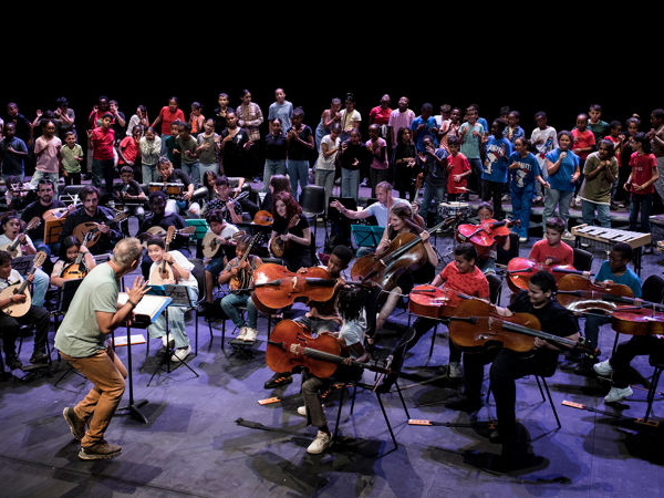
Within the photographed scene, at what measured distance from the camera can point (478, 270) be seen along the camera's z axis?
6084 millimetres

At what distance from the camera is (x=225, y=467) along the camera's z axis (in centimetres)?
478

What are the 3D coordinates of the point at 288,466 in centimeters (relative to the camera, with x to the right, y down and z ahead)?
(-31, 157, 479)

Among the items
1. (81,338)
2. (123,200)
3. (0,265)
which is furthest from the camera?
(123,200)

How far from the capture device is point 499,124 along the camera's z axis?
10.7m

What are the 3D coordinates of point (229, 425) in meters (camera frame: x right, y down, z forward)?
(-0.83, 1.43, 5.40)

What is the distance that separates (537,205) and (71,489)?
9799mm

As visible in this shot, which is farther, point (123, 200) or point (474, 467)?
point (123, 200)

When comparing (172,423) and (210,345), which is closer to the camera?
(172,423)

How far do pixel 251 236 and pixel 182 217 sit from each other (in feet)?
7.95

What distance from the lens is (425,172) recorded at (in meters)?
11.2

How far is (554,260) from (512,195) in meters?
4.10

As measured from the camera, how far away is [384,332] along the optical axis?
7.24m

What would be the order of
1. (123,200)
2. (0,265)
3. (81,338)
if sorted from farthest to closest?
(123,200) > (0,265) > (81,338)

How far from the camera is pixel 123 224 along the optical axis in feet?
33.8

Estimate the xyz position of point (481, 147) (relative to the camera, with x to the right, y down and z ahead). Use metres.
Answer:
(2.63, -1.78, 11.63)

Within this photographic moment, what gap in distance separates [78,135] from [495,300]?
12541 mm

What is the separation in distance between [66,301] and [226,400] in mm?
1963

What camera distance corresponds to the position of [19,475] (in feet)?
15.4

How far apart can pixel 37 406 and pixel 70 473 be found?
3.92 ft

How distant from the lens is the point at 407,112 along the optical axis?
39.8 feet

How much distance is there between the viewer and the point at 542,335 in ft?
15.5
